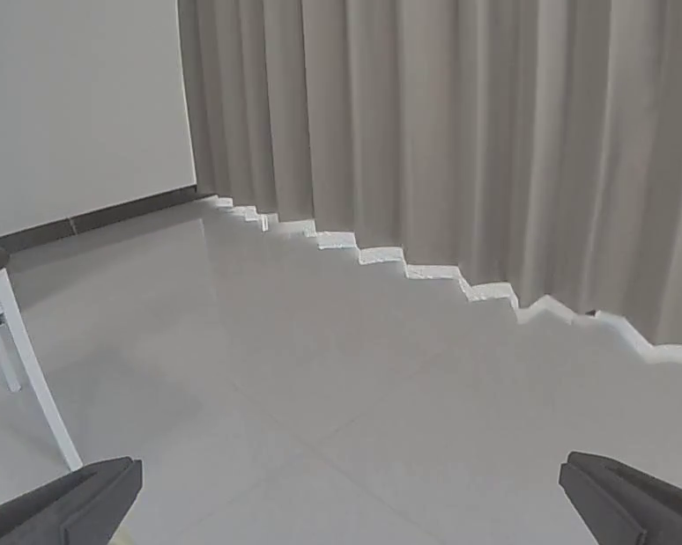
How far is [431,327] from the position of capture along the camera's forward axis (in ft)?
3.906

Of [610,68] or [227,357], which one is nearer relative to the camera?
[610,68]

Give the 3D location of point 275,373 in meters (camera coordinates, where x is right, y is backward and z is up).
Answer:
(-0.152, -1.049, -0.236)

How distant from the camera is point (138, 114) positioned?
208.1 cm

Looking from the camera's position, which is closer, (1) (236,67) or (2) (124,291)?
(2) (124,291)

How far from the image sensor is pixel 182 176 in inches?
92.10

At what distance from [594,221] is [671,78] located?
37.9 centimetres

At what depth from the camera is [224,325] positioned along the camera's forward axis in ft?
4.129

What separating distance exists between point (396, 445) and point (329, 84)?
1.217 meters

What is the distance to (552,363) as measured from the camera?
100.9cm

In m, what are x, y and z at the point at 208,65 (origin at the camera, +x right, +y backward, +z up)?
(-0.644, -2.021, 0.990)

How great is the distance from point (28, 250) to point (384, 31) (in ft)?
5.939

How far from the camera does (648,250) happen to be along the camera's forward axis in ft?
3.190

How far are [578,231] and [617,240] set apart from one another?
0.101m

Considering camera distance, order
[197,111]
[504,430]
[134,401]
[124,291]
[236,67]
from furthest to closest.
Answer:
[197,111], [236,67], [124,291], [134,401], [504,430]

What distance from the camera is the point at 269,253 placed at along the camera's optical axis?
172.3 centimetres

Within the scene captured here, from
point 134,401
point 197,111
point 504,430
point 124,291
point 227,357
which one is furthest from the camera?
point 197,111

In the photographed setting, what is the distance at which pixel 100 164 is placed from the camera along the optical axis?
202.7cm

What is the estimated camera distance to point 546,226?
1.115 meters

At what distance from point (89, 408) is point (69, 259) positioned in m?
1.072

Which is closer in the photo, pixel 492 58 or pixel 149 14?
pixel 492 58

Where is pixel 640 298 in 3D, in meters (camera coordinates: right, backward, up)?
(0.745, -1.016, -0.076)

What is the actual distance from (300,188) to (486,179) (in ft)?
2.841
